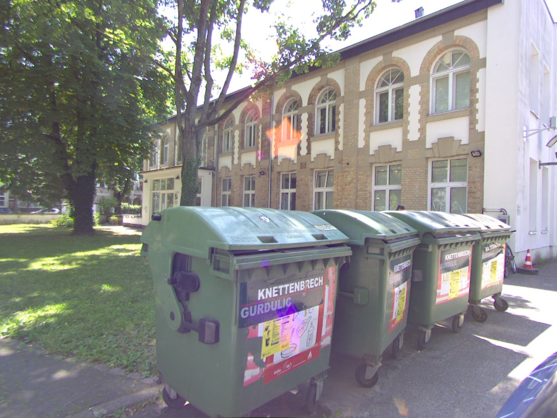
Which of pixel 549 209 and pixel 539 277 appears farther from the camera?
pixel 549 209

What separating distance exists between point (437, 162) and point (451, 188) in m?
1.15

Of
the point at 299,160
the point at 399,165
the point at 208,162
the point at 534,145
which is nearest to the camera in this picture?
the point at 534,145

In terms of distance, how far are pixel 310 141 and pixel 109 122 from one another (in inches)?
338

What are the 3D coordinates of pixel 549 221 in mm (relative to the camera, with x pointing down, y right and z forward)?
(444, 9943, 13265)

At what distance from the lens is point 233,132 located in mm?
19336

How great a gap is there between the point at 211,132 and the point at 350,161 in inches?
400

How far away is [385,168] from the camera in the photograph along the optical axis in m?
13.6

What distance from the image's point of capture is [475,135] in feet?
35.3

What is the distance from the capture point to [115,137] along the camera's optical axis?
13544 mm

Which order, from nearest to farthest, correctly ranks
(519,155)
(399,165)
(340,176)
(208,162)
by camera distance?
(519,155) → (399,165) → (340,176) → (208,162)

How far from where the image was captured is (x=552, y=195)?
13441 millimetres

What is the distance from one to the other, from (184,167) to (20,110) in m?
7.55

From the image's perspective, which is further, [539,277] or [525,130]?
[525,130]

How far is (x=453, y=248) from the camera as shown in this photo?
409 cm

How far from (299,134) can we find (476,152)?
740 cm

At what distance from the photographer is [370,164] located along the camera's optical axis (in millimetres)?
13286

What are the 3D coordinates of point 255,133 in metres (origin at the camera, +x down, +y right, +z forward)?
(-3.97, -1.28, 18.68)

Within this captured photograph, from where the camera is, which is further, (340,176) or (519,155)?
(340,176)

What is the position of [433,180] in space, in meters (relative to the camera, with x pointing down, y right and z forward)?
(-0.96, 5.37, 12.27)

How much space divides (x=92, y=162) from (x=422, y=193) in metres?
14.2

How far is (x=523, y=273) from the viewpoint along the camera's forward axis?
354 inches

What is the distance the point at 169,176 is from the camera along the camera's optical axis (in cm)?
2076
